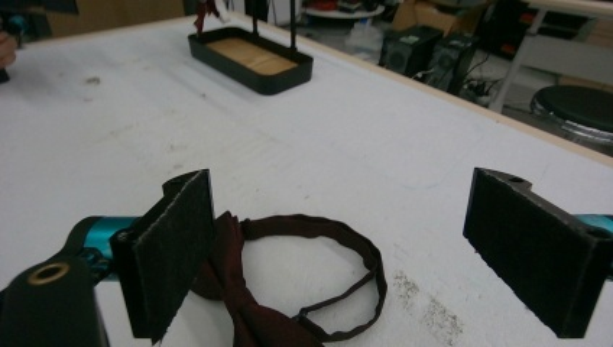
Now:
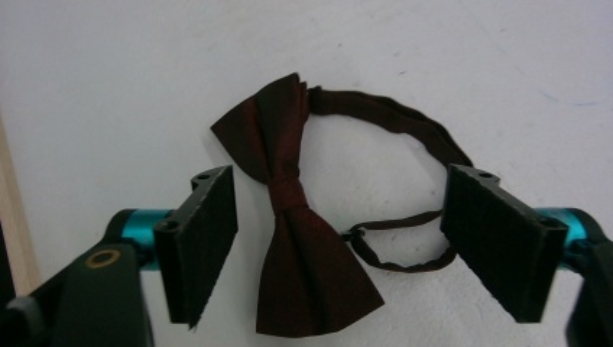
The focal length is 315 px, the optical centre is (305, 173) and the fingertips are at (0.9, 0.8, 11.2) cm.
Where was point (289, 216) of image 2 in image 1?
[243, 312]
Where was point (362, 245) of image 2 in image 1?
[309, 323]
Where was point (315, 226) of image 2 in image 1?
[265, 311]
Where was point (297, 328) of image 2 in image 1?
out of view
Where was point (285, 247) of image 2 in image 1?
[245, 339]
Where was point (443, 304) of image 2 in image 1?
out of view
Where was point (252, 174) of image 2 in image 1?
[207, 294]
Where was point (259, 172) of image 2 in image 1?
[213, 289]
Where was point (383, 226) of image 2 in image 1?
[322, 304]
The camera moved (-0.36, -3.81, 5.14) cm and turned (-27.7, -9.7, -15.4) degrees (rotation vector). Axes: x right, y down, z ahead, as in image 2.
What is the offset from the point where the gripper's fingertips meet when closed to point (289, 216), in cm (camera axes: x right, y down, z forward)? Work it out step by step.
Same point in image 1: (243, 312)
Lens distortion: small
Corrected for the turn = (243, 312) rotated by (27.7, 9.7, 15.4) degrees = (288, 140)
Disparity in y = 140 - 216 = -76 px
Pixels from centre = 140 - 173 = -33 px
Depth = (focal length · move down - pixels from centre · move ahead) / disparity = (315 · (-3.81) - (-33) · 5.14) / (-76) = (-1200.15 - (-169.62)) / (-76) = -1030.53 / (-76) = 13.6 cm
Right of the camera = (x - centre x) · depth / focal length = (289 - 305) · 13.6 / 315 = -0.7 cm
Down from the camera = (y - centre y) · depth / focal length = (216 - 173) · 13.6 / 315 = 1.9 cm
From the fingertips = (right, down, depth) - fingertips = (-0.7, 1.9, 13.6) - (0.9, 0.8, 11.2) = (-1.6, 1.1, 2.4) cm
Is that point where the fingertips would close? no
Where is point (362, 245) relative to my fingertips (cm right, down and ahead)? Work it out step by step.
Same point in image 1: (309, 323)
Lens distortion: small
Corrected for the turn = (309, 323) rotated by (27.7, 9.7, 15.4) degrees = (343, 166)
Disparity in y = 166 - 245 = -79 px
Pixels from centre = 166 - 173 = -7 px
Depth = (focal length · move down - pixels from centre · move ahead) / disparity = (315 · (-3.81) - (-7) · 5.14) / (-79) = (-1200.15 - (-35.98)) / (-79) = -1164.17 / (-79) = 14.7 cm
Right of the camera = (x - centre x) · depth / focal length = (362 - 305) · 14.7 / 315 = 2.7 cm
Down from the camera = (y - centre y) · depth / focal length = (245 - 173) · 14.7 / 315 = 3.4 cm
From the fingertips = (right, down, depth) - fingertips = (2.7, 3.4, 14.7) - (0.9, 0.8, 11.2) = (1.8, 2.6, 3.5) cm
Is that point where the fingertips would close? no
